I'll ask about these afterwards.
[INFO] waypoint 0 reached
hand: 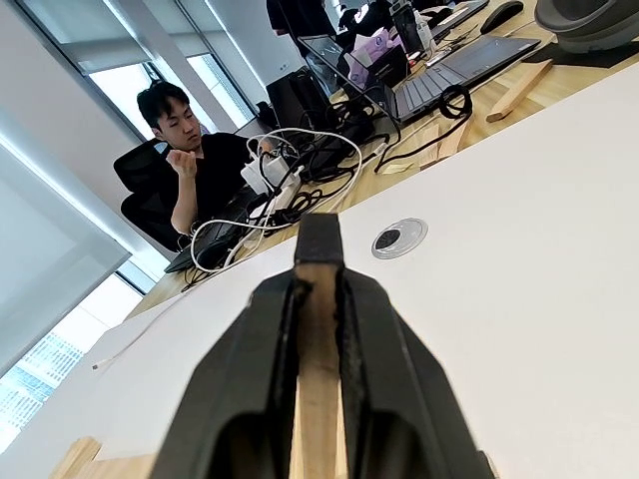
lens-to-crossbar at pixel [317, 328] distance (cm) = 8.5
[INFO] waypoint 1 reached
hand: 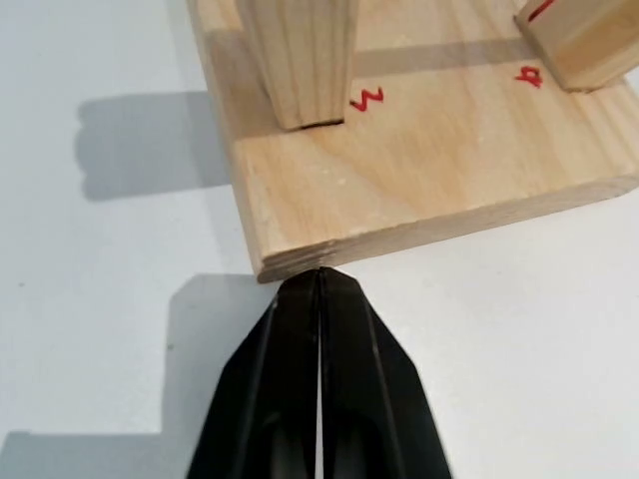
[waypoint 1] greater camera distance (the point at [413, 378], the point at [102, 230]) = point at [102, 230]
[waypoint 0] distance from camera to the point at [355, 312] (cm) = 7.2
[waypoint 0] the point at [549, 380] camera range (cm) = 14.5
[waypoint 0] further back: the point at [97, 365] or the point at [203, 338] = point at [97, 365]
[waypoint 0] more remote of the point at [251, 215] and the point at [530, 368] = point at [251, 215]
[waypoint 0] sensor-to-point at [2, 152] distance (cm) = 151.2
